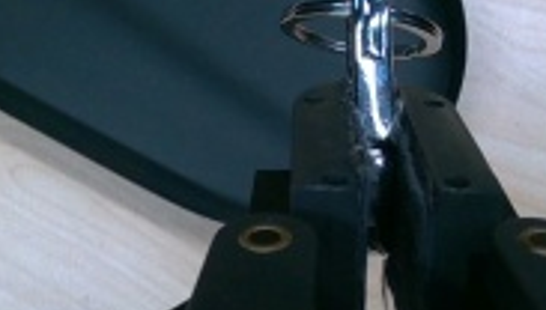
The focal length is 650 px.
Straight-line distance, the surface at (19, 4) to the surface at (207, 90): 0.10 metres.
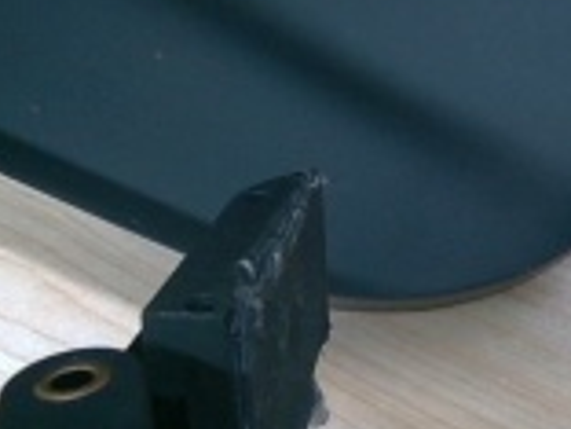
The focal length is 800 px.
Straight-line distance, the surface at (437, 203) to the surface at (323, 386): 0.05 metres.
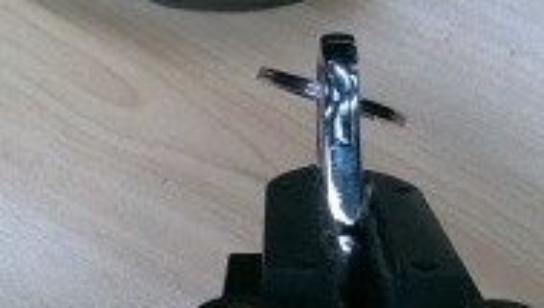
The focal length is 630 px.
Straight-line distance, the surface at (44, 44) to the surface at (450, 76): 0.12 metres.
